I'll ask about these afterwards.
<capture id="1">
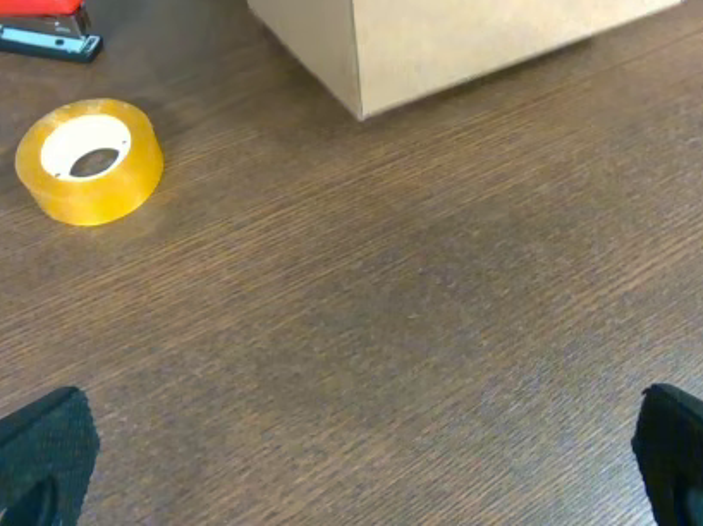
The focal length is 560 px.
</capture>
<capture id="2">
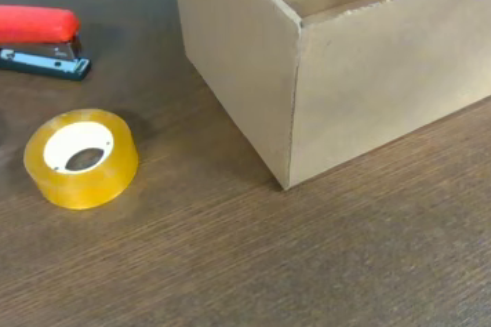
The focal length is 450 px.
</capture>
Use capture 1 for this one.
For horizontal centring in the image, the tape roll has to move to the right.
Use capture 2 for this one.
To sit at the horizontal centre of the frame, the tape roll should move right.
